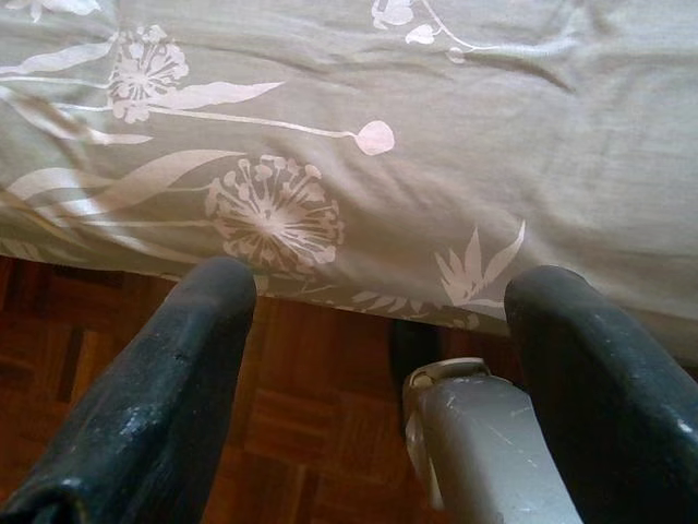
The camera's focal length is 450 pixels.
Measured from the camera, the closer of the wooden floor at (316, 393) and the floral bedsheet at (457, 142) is the floral bedsheet.
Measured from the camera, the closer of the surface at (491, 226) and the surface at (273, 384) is the surface at (491, 226).
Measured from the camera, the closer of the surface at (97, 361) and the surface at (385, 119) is the surface at (385, 119).
